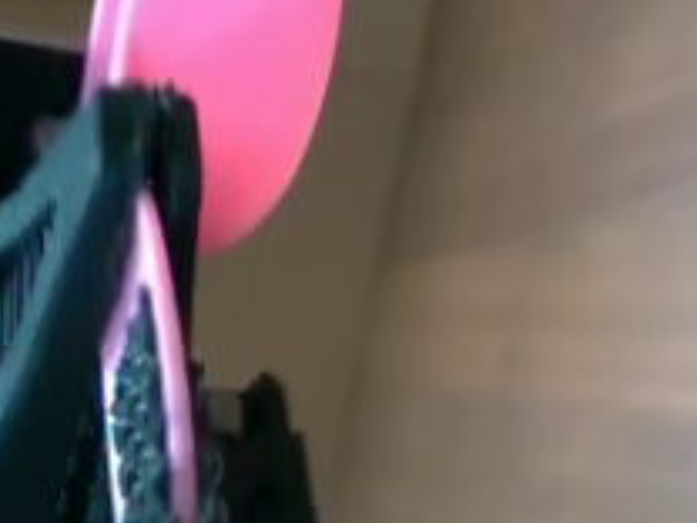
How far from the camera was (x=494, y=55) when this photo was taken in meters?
0.900

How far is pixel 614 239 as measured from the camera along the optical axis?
0.697m

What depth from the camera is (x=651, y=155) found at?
683 millimetres

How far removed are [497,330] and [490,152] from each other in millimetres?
150

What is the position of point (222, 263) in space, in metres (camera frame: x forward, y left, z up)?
(0.968, 0.114, -0.002)

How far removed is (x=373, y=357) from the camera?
98.2 centimetres

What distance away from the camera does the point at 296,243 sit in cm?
99.1

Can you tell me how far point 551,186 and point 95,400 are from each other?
0.672 m

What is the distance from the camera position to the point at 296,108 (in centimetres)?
14.4

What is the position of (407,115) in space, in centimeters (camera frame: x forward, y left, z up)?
(102.7, -4.7, 13.0)

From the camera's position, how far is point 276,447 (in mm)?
205

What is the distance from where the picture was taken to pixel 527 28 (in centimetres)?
85.9

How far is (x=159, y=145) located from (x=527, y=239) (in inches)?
27.08

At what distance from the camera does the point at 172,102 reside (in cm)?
11.8

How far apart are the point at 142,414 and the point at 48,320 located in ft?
0.066

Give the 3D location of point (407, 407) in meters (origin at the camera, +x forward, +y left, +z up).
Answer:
(0.897, -0.044, -0.119)
